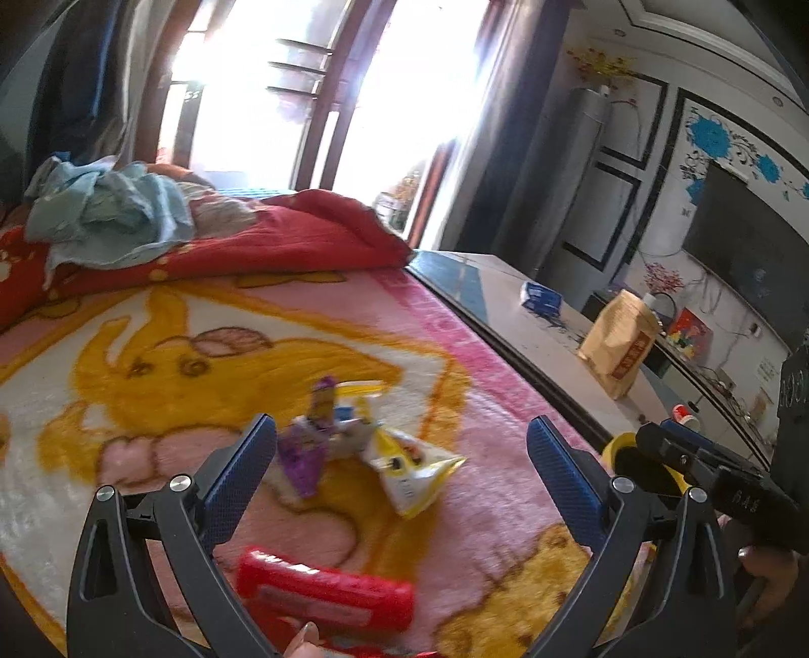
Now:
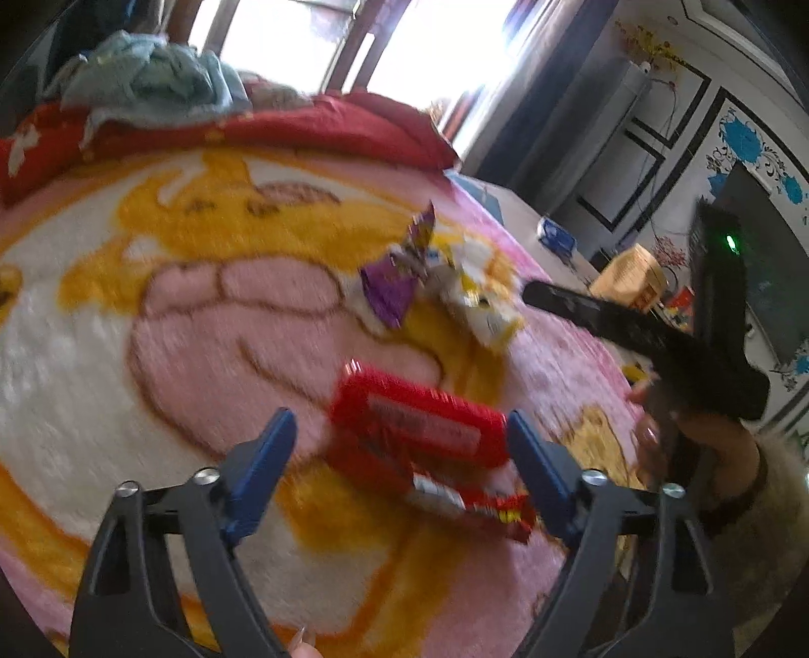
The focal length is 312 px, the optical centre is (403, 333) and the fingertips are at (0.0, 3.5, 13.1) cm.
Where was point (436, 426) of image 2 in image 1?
[325, 607]
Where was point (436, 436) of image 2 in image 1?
[327, 614]
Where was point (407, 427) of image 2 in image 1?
[298, 607]
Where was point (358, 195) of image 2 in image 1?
[293, 330]
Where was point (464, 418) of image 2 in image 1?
[352, 600]
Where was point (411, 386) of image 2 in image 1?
[297, 575]
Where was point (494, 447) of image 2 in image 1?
[392, 618]
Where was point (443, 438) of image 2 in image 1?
[334, 616]
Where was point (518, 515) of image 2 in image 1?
out of view
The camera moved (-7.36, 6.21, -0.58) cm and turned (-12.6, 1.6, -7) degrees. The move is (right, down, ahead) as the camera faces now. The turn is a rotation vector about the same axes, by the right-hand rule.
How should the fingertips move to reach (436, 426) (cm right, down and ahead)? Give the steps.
Match in image 1: (325, 607)
Lens distortion: too large to triangulate
Depth by eye ~ 13.8 cm
Right of the camera ~ 1.5 cm
Down from the camera ~ 4.3 cm
Offset = (right, down, depth) - fingertips = (1.5, 4.3, 13.8) - (0.0, 3.5, 13.1) = (1.5, 0.8, 0.7) cm
Would closing now pinch that exact spot? yes
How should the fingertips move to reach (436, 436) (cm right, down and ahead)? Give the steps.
Match in image 1: (327, 614)
Lens distortion: too large to triangulate
Depth by eye ~ 13.7 cm
Right of the camera ~ 1.5 cm
Down from the camera ~ 4.7 cm
Offset = (right, down, depth) - fingertips = (1.5, 4.7, 13.7) - (0.0, 3.5, 13.1) = (1.5, 1.2, 0.6) cm
Would closing now pinch that exact spot? maybe
